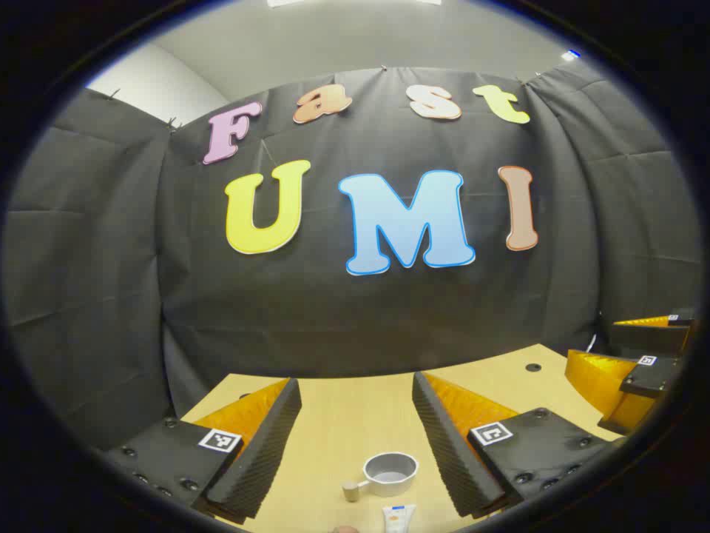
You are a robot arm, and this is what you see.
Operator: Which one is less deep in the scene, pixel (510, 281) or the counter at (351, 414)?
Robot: The counter at (351, 414).
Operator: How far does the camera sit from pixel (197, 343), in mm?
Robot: Roughly 765 mm.
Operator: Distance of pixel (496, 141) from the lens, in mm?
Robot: Roughly 736 mm.
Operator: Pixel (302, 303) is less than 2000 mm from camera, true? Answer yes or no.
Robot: Yes.
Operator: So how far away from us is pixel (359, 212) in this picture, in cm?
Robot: Roughly 74.8 cm.
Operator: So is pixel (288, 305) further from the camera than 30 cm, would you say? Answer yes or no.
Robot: Yes.
